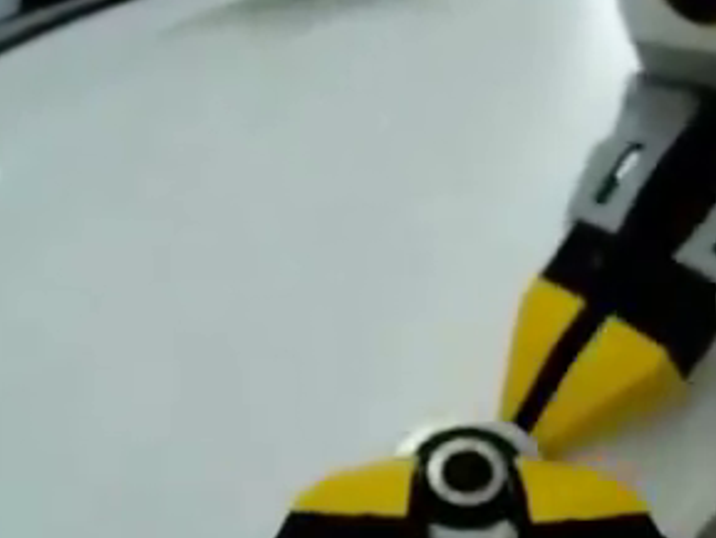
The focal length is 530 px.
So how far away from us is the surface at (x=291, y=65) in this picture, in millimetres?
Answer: Looks like 440 mm.
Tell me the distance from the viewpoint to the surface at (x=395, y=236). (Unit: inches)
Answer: Estimated at 9.2 in.
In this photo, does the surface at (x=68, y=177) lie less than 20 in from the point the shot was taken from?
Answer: Yep
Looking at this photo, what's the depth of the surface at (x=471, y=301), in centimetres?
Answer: Depth: 19.7 cm.
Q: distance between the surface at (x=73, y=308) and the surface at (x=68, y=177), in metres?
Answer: It's about 0.146 m.
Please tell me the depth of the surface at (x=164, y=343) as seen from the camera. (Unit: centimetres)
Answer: Somewhere near 19.7 cm.
